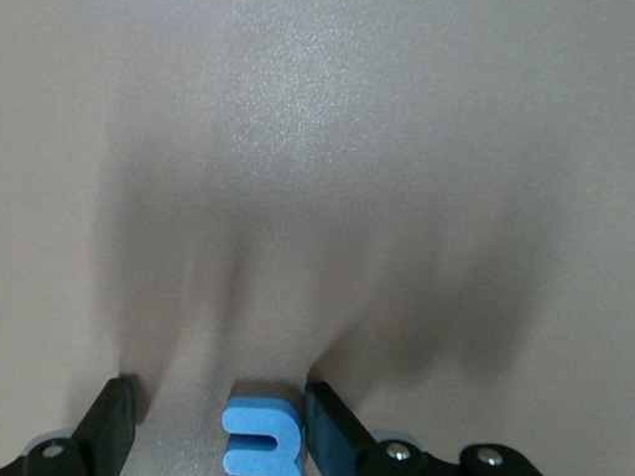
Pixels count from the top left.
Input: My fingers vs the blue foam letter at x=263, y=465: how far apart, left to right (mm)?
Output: Laterally, the blue foam letter at x=263, y=465 lies away from the gripper tips by 14 mm to the right.
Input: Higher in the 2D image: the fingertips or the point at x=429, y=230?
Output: The point at x=429, y=230 is higher in the 2D image.
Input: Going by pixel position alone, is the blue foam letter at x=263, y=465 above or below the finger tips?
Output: In the image, the blue foam letter at x=263, y=465 is below the finger tips.
